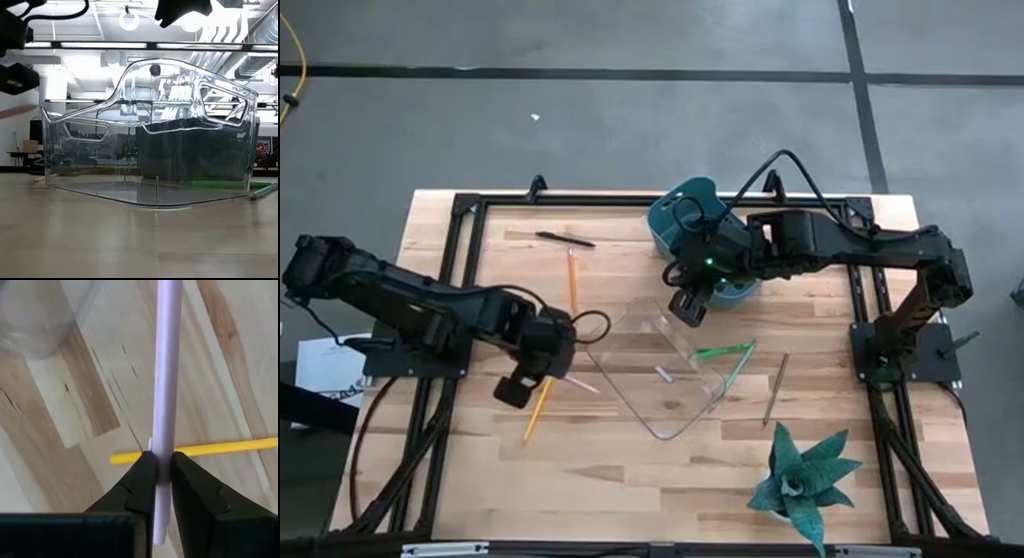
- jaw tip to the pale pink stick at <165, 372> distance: 41mm.
